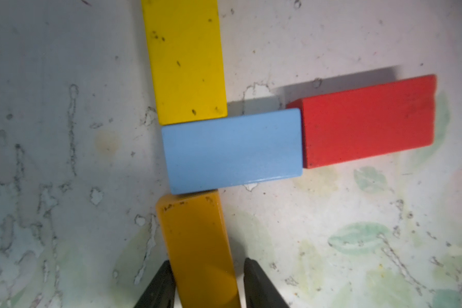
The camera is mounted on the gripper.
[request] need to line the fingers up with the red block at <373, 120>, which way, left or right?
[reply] right
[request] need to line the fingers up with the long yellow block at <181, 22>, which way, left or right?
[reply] left
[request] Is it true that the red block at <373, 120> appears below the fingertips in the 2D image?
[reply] no
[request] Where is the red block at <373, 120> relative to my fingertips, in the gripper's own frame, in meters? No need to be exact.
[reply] right: 0.07m, up: 0.07m and forward: 0.01m
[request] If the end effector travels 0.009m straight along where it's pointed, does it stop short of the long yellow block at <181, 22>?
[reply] yes
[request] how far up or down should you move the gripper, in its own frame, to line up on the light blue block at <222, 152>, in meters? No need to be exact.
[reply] up: 0.06m
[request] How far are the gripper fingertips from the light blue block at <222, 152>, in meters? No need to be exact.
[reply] 0.06m
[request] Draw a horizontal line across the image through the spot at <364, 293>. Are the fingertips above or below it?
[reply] above
